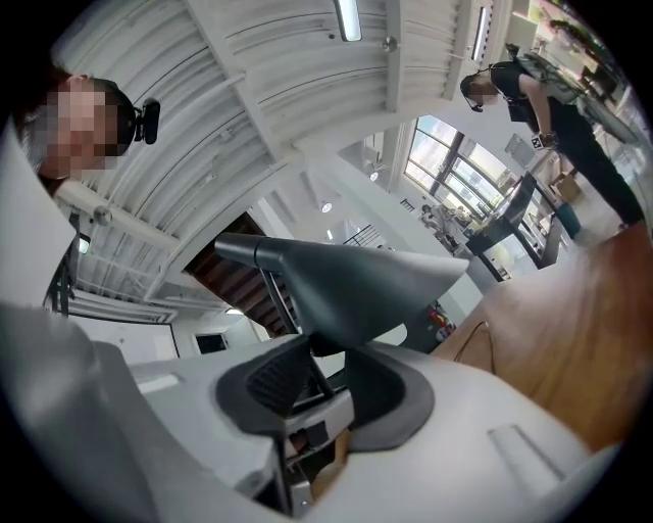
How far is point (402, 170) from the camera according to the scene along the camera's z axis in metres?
6.71

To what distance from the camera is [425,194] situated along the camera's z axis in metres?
6.32

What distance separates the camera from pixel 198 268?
184.1 cm

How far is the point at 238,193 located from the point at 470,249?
92.17 inches

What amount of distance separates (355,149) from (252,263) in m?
6.47

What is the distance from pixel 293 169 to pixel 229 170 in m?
0.73

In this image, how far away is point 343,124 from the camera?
5.395 ft

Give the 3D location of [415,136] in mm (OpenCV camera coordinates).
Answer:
(3636, -5116, 4806)

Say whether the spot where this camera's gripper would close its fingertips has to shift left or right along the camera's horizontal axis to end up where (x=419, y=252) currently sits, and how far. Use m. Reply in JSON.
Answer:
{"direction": "right", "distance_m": 0.629}

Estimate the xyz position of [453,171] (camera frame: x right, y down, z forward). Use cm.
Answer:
(495.2, -351.3, 453.8)

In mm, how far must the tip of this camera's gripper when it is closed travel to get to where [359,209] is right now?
1345

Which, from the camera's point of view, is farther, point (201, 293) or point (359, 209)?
point (201, 293)

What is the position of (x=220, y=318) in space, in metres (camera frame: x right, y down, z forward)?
(-2.693, 1.461, 3.298)

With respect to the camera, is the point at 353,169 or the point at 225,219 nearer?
the point at 353,169

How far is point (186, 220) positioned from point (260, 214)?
1.00 m

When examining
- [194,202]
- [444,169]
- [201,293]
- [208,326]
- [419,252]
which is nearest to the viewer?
[419,252]

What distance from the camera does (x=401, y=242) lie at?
41.26 inches

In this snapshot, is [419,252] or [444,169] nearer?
[419,252]

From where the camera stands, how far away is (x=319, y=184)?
238.77 inches

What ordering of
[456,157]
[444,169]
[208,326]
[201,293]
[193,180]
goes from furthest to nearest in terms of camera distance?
[444,169], [456,157], [208,326], [201,293], [193,180]

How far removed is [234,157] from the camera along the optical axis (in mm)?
1324

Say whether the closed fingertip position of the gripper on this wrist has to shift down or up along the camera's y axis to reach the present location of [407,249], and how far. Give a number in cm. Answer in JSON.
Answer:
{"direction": "up", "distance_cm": 12.9}

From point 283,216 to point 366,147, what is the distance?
4425 mm

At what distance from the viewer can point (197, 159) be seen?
1087 mm

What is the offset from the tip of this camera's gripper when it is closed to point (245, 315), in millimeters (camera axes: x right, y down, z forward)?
(-1441, 912, 2334)

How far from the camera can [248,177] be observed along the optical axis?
59.12 inches

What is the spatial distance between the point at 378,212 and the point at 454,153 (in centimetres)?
620.4
